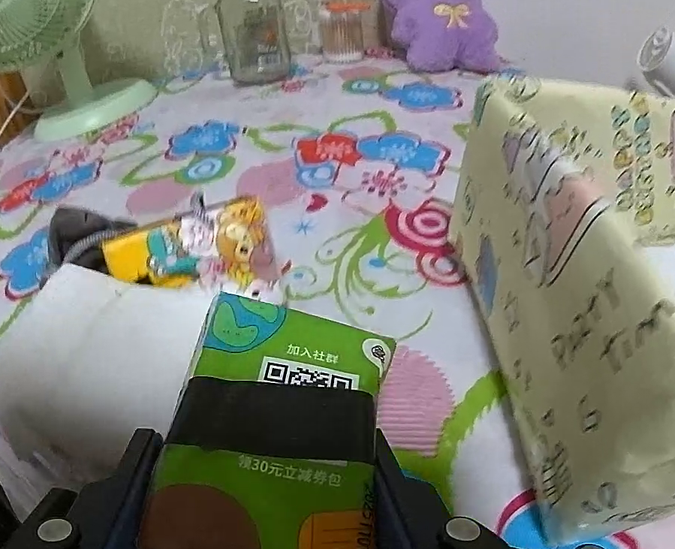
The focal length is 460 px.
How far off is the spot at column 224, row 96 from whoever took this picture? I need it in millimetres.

Approximately 494mm.

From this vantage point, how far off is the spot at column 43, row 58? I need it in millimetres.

Approximately 396mm.

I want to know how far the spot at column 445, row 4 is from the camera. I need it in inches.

Approximately 18.9in.

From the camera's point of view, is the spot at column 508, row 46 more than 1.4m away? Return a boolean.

False

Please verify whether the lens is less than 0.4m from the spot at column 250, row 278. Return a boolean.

True

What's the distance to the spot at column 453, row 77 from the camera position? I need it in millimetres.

Approximately 494mm.

